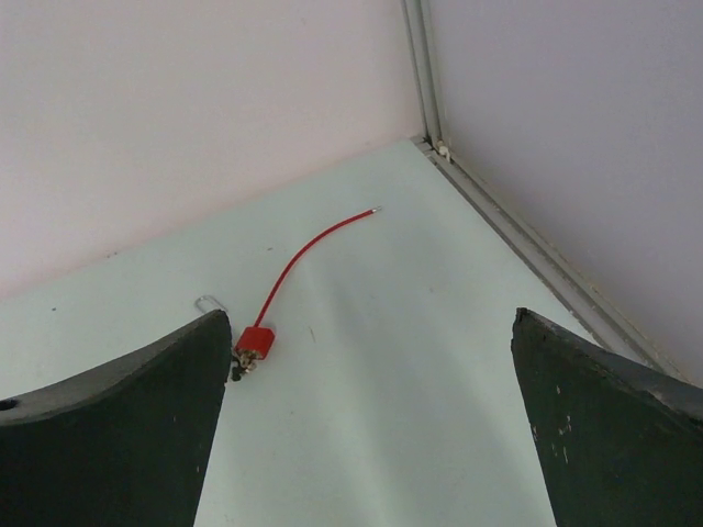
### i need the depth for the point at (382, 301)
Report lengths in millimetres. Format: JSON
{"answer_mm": 526}

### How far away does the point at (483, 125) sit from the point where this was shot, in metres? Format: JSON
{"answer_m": 0.617}

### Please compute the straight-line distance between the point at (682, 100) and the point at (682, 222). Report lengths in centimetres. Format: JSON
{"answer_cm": 9.4}

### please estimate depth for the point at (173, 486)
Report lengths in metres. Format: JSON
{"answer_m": 0.106}

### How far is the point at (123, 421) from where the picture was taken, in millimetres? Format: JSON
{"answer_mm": 86}

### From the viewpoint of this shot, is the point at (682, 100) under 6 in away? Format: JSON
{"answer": false}

